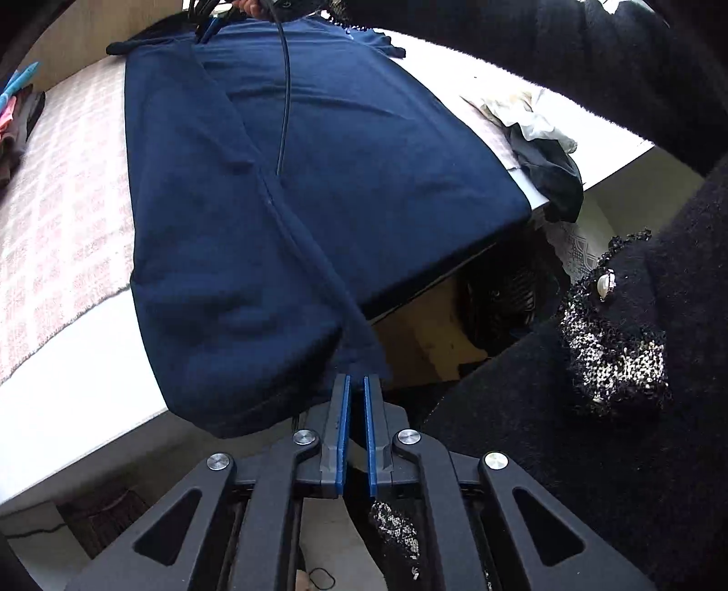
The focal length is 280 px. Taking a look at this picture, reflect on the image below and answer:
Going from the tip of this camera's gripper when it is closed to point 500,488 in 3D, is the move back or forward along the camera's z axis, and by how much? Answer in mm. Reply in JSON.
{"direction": "back", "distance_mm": 80}

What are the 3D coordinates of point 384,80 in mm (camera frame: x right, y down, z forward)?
(34, -324, 307)

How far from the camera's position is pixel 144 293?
5.35 inches

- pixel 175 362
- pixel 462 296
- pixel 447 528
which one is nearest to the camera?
pixel 447 528

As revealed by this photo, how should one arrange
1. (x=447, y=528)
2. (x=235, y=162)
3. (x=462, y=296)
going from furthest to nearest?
1. (x=462, y=296)
2. (x=235, y=162)
3. (x=447, y=528)

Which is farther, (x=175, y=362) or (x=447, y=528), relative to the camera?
(x=175, y=362)

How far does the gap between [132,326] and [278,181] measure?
148mm

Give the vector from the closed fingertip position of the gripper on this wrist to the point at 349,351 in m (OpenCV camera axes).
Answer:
(-0.007, -0.007, 0.040)

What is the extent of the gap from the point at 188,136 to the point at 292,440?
0.245 m

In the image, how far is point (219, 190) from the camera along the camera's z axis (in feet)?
0.570

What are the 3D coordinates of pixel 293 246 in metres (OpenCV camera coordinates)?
(-0.044, -0.039, 0.177)

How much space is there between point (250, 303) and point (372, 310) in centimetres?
8.9

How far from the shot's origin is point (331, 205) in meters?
0.216

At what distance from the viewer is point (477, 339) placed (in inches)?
30.52

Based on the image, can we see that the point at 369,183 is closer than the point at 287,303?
No

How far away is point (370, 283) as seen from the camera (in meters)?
0.207

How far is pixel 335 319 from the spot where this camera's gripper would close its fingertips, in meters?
0.050

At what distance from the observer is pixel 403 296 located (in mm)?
222

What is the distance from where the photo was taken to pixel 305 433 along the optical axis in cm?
7.3

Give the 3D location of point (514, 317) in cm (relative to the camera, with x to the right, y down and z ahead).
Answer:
(44.2, 3.3, 72.3)

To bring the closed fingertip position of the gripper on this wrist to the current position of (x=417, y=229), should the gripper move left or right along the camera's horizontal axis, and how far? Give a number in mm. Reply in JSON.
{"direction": "right", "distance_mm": 50}

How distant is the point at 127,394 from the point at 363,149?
285mm

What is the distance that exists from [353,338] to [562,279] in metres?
1.078

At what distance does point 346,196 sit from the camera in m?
0.224

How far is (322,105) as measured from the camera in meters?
0.250

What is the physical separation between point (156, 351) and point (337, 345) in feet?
0.368

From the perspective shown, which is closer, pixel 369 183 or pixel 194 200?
pixel 194 200
